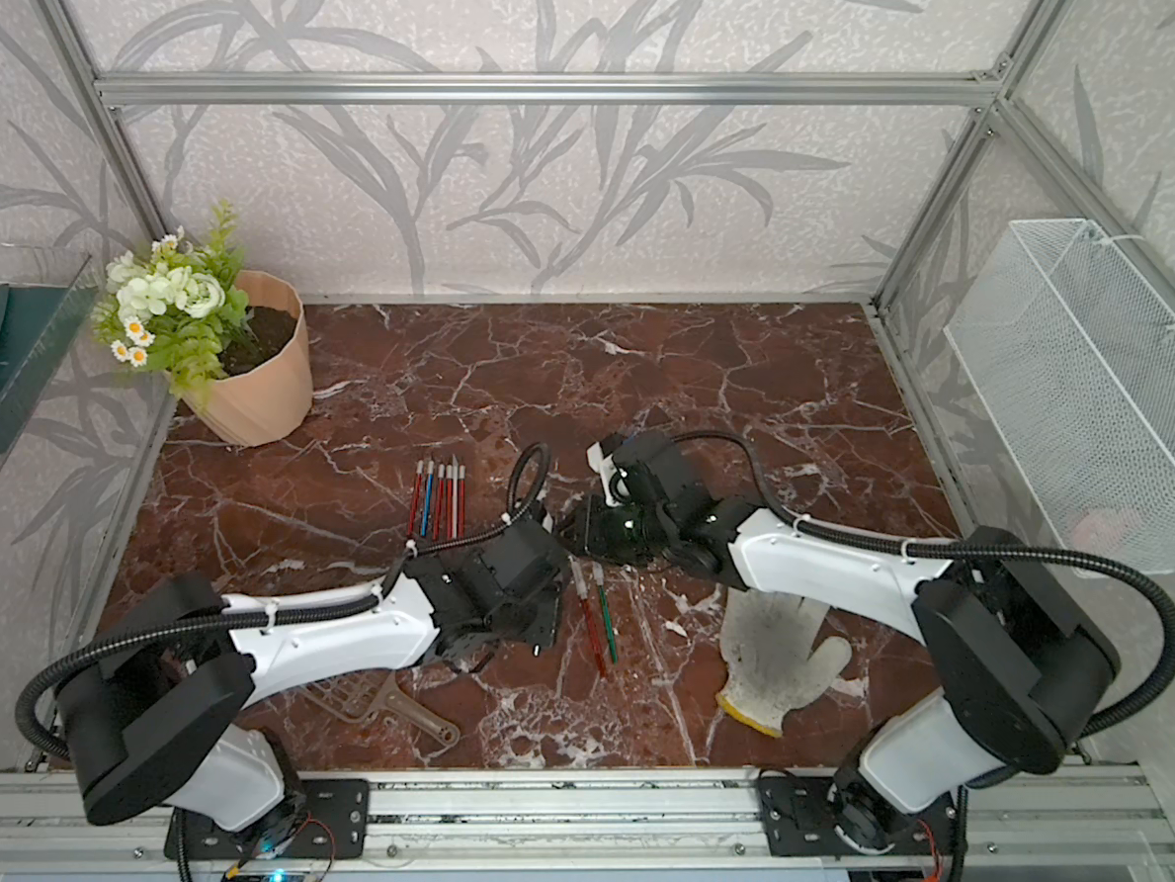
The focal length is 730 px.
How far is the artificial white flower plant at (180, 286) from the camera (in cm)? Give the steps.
Actual span ≈ 16.6 cm
Edges: (114, 258), (246, 315)
Apparent span = sqrt((246 - 114)^2 + (315 - 258)^2) = 144 px
Distance from the camera = focal length * actual span / apparent span = 730 * 16.6 / 144 = 84.2 cm
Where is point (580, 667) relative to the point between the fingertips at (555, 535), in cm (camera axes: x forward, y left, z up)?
-3.0, -2.7, -14.8
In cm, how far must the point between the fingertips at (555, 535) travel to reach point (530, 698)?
18.5
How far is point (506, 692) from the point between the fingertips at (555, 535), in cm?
18.6
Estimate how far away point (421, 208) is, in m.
1.133
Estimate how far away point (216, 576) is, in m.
0.930
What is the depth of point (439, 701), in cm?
83.1
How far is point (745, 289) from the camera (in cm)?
126.8
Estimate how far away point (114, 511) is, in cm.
103.9
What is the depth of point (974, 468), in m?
1.062
